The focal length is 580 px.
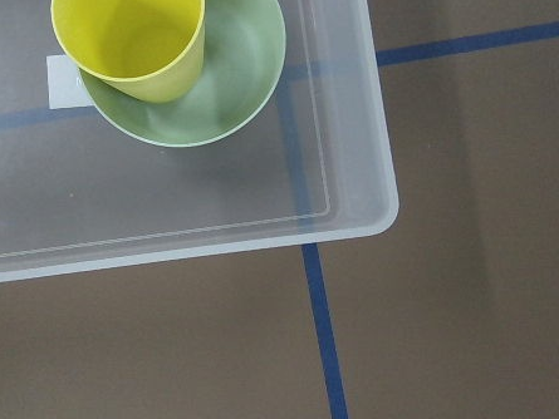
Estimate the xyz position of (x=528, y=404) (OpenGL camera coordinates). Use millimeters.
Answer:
(151, -119, -366)

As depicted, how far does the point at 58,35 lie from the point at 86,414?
222 mm

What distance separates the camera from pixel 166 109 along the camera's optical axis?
36.5 centimetres

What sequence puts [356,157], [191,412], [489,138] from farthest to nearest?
[489,138] > [191,412] > [356,157]

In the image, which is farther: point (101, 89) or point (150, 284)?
point (150, 284)

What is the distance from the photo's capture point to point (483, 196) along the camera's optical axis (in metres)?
0.374

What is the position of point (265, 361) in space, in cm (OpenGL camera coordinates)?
(-0.9, -9.4, -35.8)

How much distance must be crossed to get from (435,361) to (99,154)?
0.801 feet

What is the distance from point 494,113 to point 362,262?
0.126 metres

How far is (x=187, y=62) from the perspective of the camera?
1.016 ft

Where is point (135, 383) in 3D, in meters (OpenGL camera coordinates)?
(-0.088, -0.107, -0.352)

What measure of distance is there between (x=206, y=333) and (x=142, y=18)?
0.648 ft

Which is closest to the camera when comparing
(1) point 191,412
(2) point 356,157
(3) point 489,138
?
(2) point 356,157

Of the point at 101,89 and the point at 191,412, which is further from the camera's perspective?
the point at 191,412

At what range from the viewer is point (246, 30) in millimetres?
370

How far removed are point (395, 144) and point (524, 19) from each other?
117 millimetres

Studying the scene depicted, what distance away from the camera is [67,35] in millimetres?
295

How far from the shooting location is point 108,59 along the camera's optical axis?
34.6 centimetres

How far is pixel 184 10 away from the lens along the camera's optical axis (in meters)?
0.344

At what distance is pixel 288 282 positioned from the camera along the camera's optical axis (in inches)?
14.27

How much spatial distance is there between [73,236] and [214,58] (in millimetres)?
143

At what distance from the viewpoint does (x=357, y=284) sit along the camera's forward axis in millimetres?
365

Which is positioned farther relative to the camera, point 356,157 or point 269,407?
point 269,407
